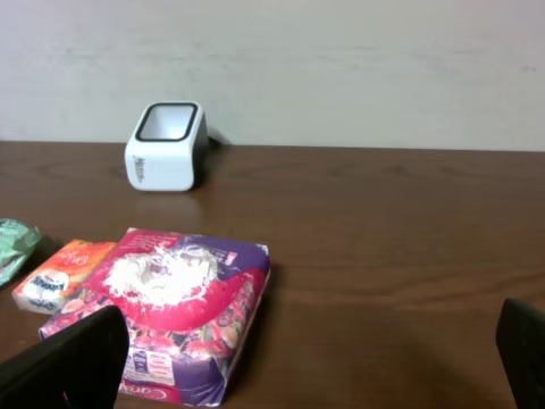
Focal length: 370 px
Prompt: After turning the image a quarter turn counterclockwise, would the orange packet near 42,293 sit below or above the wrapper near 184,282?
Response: Below

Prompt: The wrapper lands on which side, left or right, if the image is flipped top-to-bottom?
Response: Left

